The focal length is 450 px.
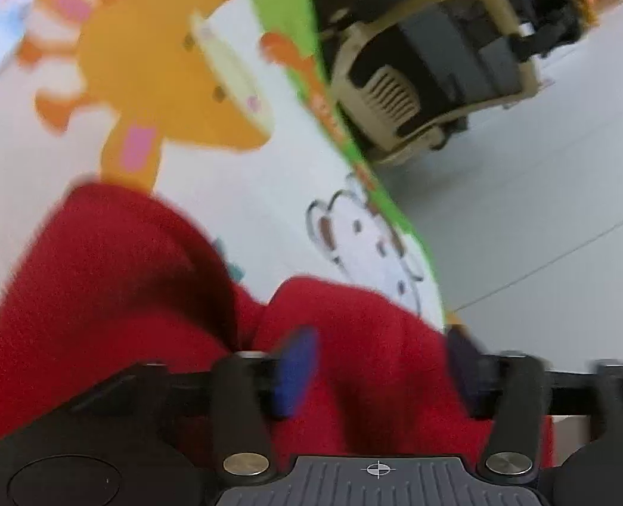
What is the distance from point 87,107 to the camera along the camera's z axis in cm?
26.6

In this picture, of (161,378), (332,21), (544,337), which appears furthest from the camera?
(332,21)

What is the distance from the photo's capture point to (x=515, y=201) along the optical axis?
1181 mm

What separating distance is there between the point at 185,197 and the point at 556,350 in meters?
0.84

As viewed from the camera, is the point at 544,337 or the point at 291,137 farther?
the point at 544,337

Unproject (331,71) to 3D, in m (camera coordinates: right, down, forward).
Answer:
(0.040, -0.448, 1.045)

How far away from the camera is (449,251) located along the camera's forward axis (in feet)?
4.19

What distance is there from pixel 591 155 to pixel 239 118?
1.05 m

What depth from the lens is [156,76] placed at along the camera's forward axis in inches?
13.63

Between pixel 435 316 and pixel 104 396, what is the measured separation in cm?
50.2

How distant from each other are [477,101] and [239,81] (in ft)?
3.14

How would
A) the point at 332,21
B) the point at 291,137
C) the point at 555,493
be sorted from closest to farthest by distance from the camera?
the point at 555,493 → the point at 291,137 → the point at 332,21

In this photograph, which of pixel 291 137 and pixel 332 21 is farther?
pixel 332 21

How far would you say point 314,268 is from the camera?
1.271 ft

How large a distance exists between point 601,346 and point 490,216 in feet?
1.86

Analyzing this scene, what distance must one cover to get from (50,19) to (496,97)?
1.21m

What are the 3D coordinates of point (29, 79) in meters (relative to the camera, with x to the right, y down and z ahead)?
(-0.187, -0.106, 0.230)

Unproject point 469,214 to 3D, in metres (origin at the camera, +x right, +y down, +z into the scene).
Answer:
(0.482, -0.117, 1.305)

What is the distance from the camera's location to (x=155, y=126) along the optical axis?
1.035ft

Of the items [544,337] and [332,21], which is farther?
[332,21]

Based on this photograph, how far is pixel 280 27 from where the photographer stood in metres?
0.67

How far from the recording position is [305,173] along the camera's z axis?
1.559ft

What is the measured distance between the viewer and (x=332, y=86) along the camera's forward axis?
3.454 feet
